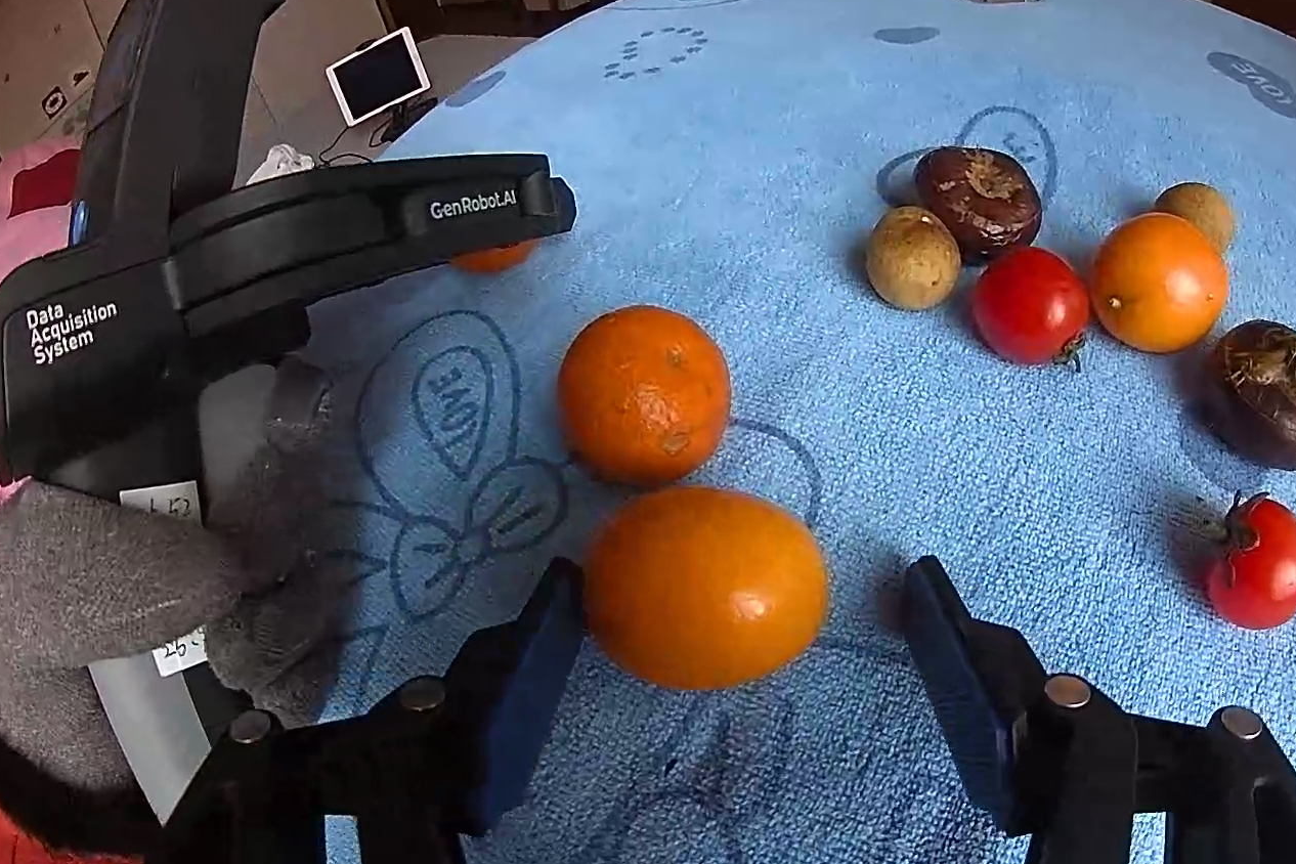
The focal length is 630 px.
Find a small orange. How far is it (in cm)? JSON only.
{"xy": [703, 582], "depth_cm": 9.8}
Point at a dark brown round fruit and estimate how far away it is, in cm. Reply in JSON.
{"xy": [1271, 398], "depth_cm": 10.8}
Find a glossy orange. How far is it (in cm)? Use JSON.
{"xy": [1158, 287], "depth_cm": 12.8}
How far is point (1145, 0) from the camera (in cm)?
30.1
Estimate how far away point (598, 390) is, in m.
0.126
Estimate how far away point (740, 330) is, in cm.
17.0
